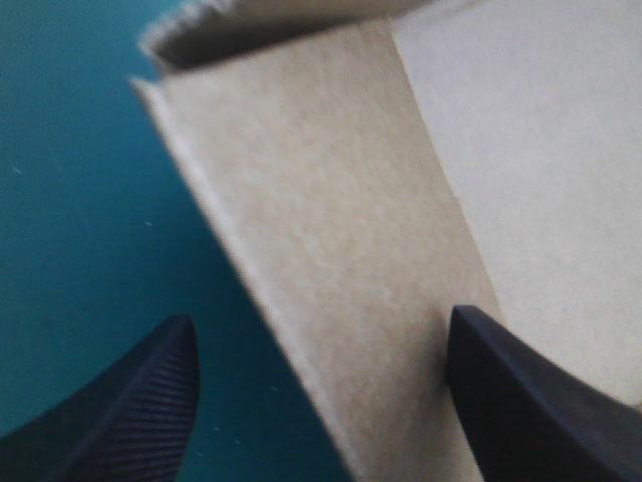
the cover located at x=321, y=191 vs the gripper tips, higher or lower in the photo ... higher
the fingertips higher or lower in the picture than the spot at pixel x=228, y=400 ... higher
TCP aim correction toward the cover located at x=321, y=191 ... 1 mm left and 43 mm up
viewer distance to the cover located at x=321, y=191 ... 94 mm
